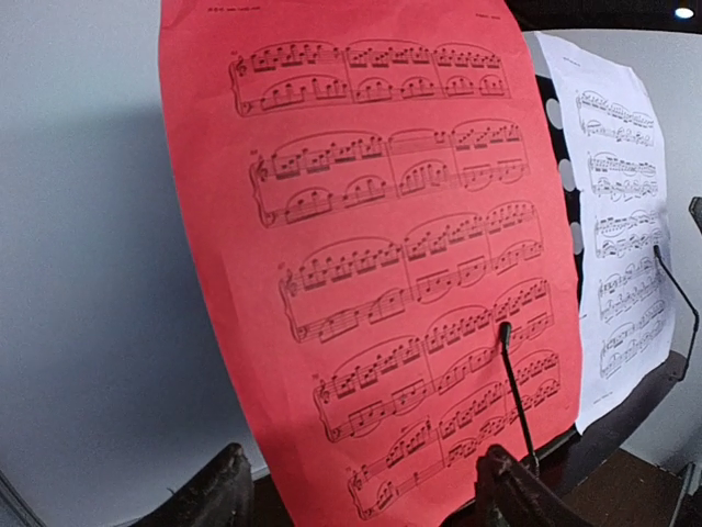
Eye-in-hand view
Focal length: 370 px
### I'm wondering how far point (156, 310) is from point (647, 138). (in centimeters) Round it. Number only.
65

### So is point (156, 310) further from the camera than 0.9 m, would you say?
no

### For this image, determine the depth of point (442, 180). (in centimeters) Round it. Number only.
17

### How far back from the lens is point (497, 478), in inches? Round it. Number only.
3

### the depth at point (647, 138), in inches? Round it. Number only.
11

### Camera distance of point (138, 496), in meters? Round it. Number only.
0.54

